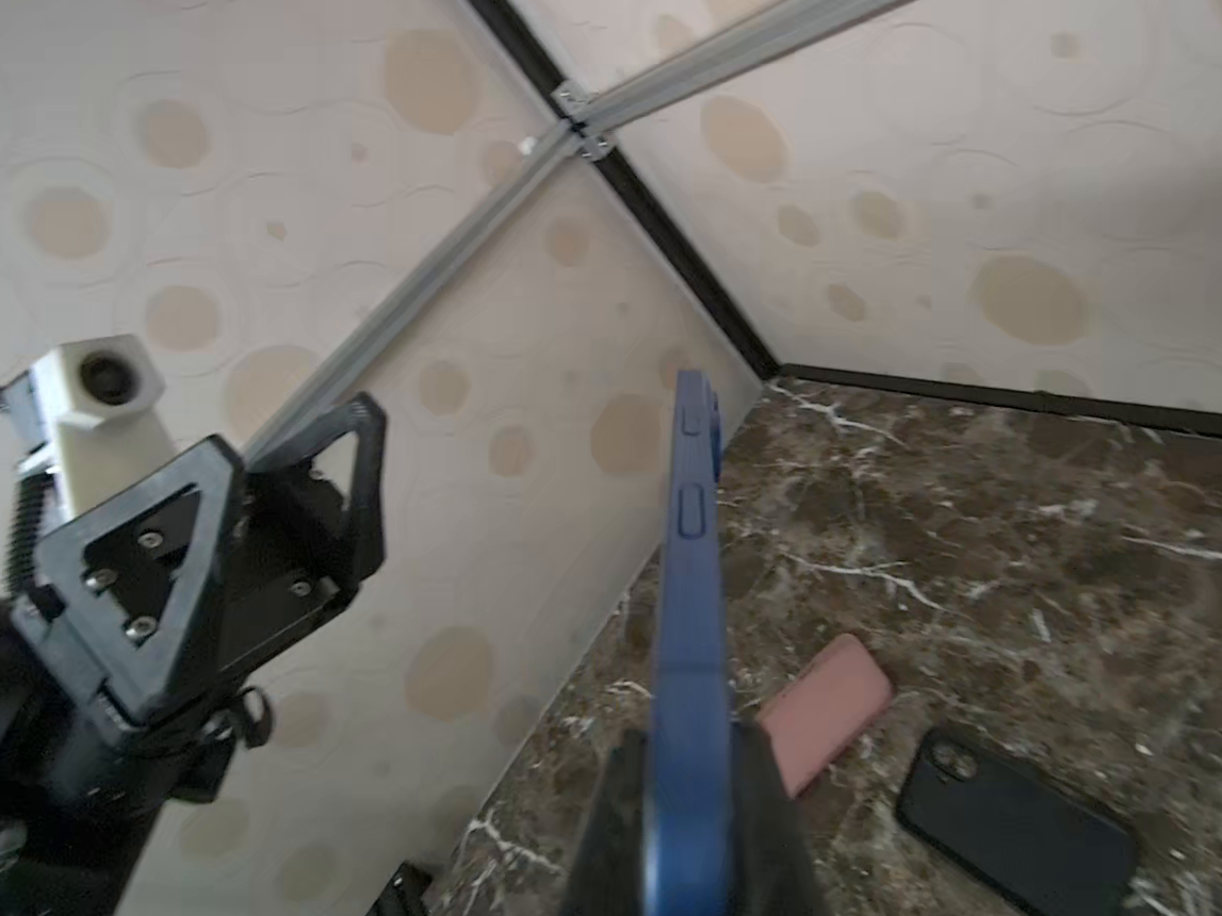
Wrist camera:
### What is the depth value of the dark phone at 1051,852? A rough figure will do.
It's 18 in away.

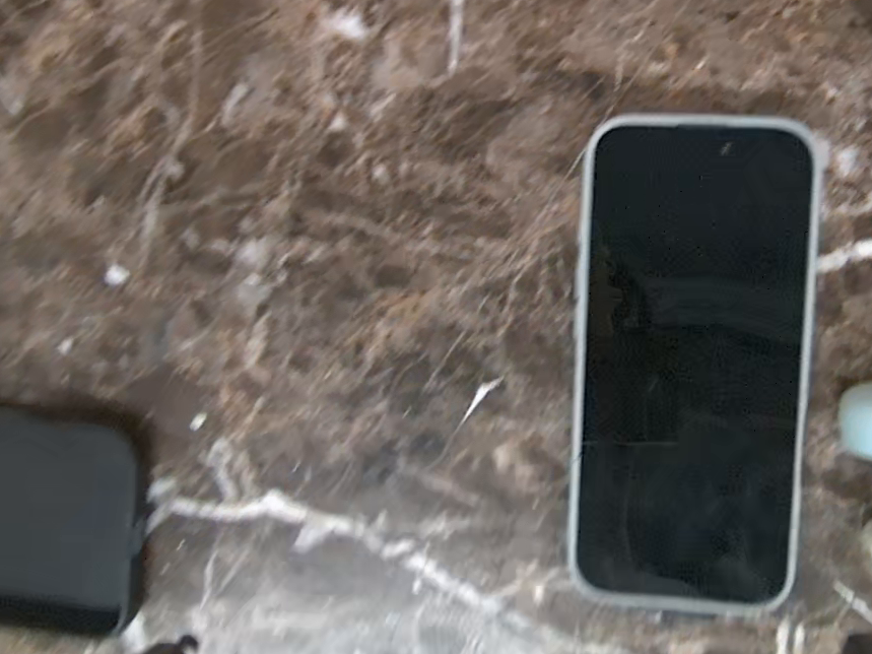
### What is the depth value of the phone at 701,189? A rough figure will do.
It's 9 in away.

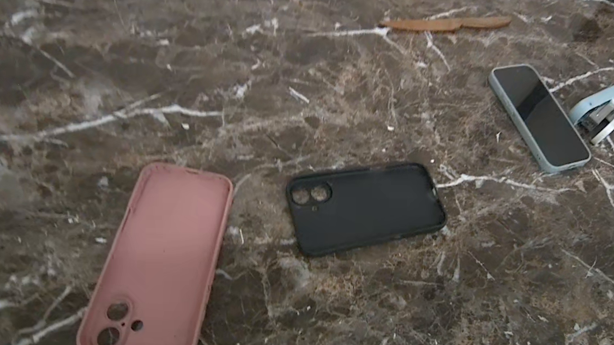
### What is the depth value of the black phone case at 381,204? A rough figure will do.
It's 14 in away.

